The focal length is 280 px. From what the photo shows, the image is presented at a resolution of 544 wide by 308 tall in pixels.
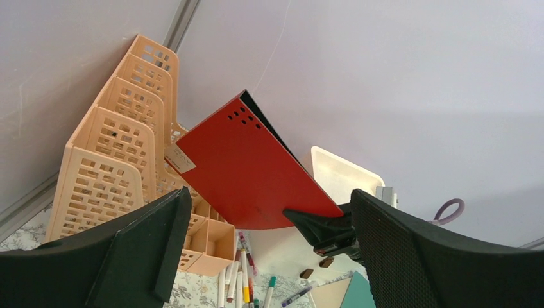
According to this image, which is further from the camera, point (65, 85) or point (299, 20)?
point (299, 20)

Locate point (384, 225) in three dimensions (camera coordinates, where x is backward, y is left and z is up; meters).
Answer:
(-0.102, -0.041, -0.025)

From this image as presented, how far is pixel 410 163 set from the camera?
0.780m

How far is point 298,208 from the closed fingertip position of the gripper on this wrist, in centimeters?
30.7

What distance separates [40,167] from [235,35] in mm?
485

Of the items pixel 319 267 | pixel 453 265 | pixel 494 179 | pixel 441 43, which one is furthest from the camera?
pixel 494 179

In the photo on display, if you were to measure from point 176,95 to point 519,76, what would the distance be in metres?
0.771

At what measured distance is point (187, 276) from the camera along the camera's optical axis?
57.2 cm

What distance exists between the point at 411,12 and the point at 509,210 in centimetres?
66.0

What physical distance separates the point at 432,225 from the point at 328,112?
66.3 cm

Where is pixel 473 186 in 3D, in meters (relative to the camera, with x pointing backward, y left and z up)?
(-0.784, -0.576, -0.084)

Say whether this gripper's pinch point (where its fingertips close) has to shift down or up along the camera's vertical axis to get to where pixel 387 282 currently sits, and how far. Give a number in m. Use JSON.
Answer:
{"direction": "down", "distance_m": 0.027}

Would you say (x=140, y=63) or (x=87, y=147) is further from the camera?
(x=140, y=63)

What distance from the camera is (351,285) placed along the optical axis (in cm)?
82.2

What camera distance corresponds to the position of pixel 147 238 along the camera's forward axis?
0.320ft

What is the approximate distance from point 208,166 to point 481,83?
63.6 cm

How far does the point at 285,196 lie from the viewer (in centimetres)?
43.6

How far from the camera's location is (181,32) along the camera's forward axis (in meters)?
0.666

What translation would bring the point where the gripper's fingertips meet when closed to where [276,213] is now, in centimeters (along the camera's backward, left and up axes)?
(-32.9, -0.8, -7.9)

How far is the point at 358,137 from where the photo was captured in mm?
762

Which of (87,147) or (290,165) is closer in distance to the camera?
(290,165)

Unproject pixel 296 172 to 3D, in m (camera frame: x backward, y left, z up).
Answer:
(-0.387, -0.032, -0.022)

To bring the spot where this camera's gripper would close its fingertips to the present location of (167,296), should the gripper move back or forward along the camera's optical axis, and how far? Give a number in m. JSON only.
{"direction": "back", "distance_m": 0.033}

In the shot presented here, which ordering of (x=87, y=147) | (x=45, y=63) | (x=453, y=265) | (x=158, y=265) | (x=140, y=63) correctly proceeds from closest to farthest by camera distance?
1. (x=453, y=265)
2. (x=158, y=265)
3. (x=45, y=63)
4. (x=87, y=147)
5. (x=140, y=63)

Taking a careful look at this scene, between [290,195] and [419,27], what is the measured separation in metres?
0.469

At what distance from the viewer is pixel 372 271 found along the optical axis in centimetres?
11.5

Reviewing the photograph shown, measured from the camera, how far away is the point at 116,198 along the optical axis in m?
0.395
